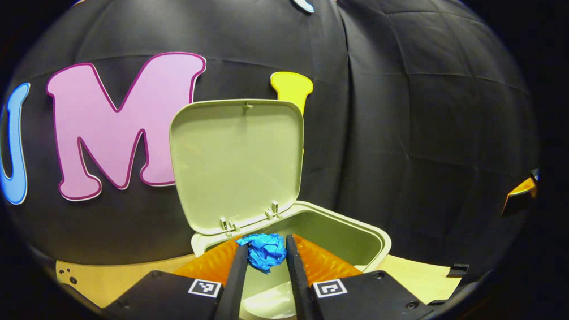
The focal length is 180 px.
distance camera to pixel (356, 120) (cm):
71.7
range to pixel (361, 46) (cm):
63.2
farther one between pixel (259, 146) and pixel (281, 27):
pixel (281, 27)
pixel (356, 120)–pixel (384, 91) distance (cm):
19.6
